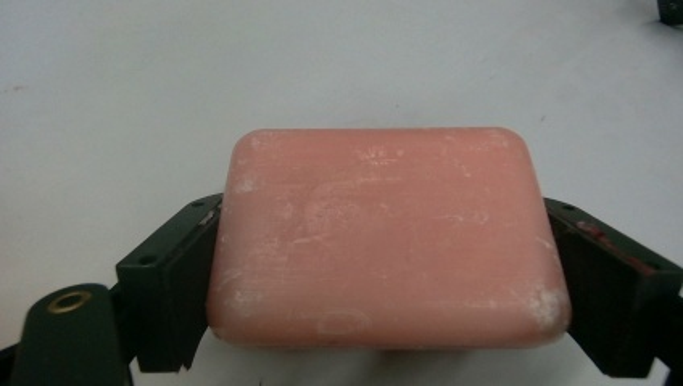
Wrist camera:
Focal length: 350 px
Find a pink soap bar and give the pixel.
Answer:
(x=387, y=242)
